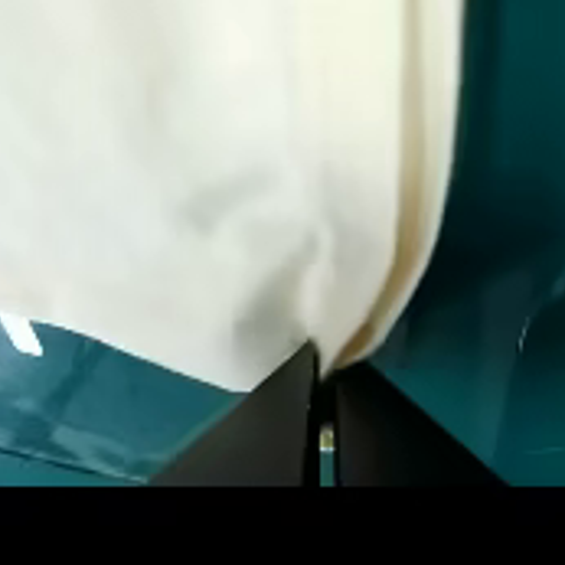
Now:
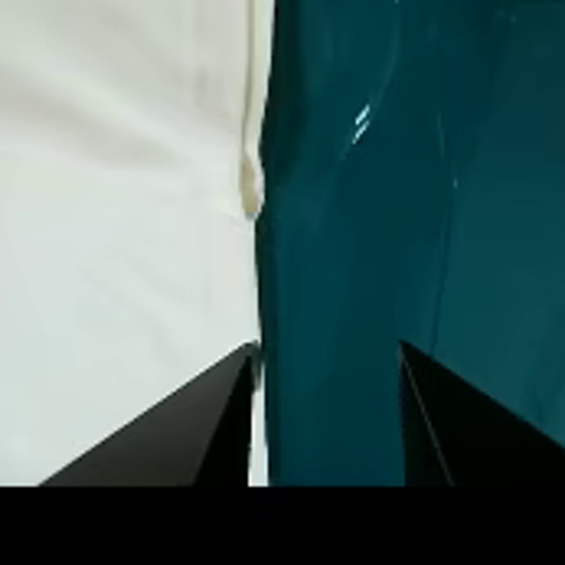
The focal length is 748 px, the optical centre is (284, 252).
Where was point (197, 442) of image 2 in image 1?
on the gripper
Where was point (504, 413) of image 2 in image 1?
on the gripper
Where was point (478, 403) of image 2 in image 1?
on the gripper
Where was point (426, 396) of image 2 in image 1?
on the gripper
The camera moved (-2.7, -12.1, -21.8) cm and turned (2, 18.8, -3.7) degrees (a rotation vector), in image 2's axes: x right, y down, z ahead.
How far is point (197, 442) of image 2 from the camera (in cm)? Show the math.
Same point in image 1: it moves with the camera, so can't triangulate
Estimated depth ≈ 11.8 cm
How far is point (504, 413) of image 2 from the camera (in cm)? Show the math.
Same point in image 1: it moves with the camera, so can't triangulate
Estimated depth ≈ 13.1 cm
